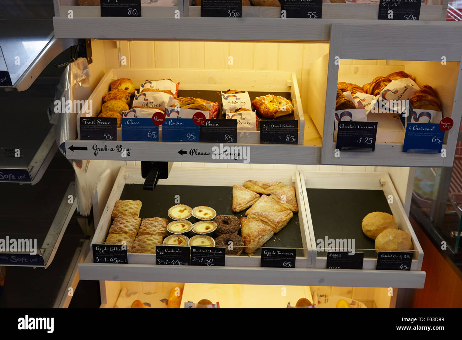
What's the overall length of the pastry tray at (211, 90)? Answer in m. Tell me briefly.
End to end, the pastry tray at (211, 90) spans about 0.61 m.
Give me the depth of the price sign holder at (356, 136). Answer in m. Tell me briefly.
From the viewpoint of this photo, the price sign holder at (356, 136) is 1.43 m away.
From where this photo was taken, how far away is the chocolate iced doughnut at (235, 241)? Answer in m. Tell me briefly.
From the viewpoint of this photo, the chocolate iced doughnut at (235, 241) is 1.62 m away.
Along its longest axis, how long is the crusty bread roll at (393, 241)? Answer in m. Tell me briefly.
A ruler laid along the crusty bread roll at (393, 241) would read about 0.10 m.
